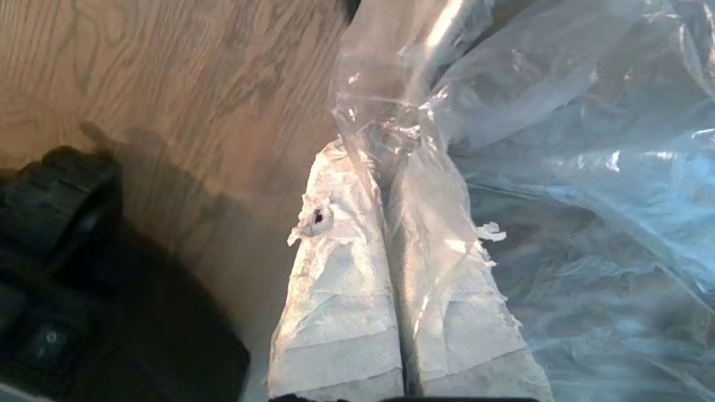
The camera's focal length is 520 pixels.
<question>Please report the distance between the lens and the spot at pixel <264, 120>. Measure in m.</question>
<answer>It's 0.447 meters away.</answer>
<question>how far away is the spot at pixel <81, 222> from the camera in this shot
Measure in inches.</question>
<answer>Its depth is about 17.2 inches.</answer>
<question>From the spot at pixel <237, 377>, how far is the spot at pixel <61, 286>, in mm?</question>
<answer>About 239 millimeters.</answer>
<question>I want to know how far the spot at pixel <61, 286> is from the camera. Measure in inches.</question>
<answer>Somewhere near 14.6 inches.</answer>
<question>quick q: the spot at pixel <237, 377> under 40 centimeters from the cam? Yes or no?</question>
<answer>No.</answer>
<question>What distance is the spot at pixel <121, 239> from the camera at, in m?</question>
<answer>Close to 0.535 meters.</answer>
